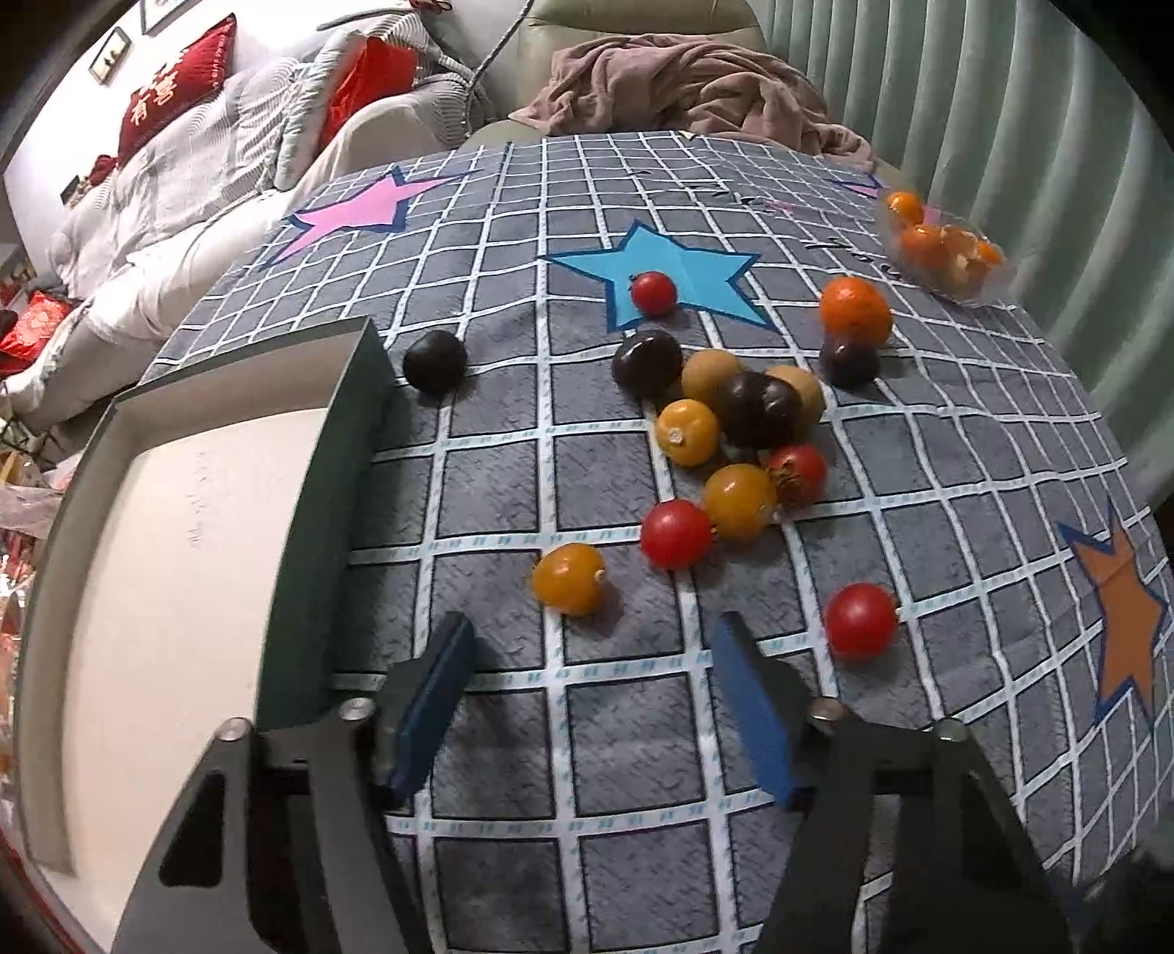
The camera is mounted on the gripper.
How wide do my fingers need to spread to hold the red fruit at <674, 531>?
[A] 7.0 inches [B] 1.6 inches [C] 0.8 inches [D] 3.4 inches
[C] 0.8 inches
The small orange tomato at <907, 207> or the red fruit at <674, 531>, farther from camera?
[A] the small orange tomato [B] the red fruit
[A] the small orange tomato
